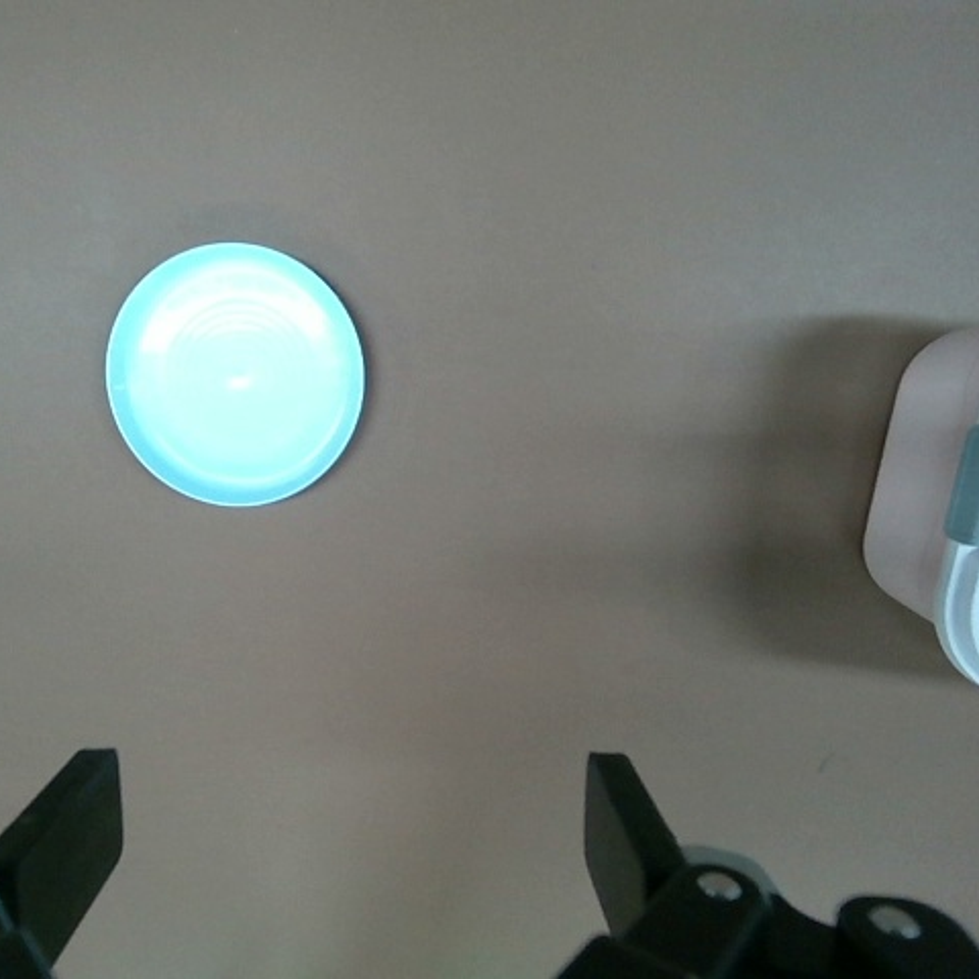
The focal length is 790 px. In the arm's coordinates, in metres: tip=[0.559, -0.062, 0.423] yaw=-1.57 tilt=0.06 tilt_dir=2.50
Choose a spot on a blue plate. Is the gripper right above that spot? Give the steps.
Blue plate: at (235, 357)
Spot straight below the gripper: (409, 503)
Error right in the image ≈ -0.123 m
Error up in the image ≈ 0.108 m
Image right, in the arm's axes = (cos(yaw), sin(yaw)) = (cos(-1.57), sin(-1.57)) = (0.001, -1.000)
Image up, in the arm's axes = (-sin(yaw), cos(yaw)) = (1.000, 0.001)
Move = error right × image right + error up × image up = -0.123 × (0.001, -1.000) + 0.108 × (1.000, 0.001) = (0.108, 0.123) m
Target = tip + move = (0.559, -0.062) + (0.108, 0.123) = (0.667, 0.061) m
Distance to move = √(0.108² + 0.123²) = 0.164 m
Lined up (within 0.02 m)? 0.164 ≥ 0.02, so no
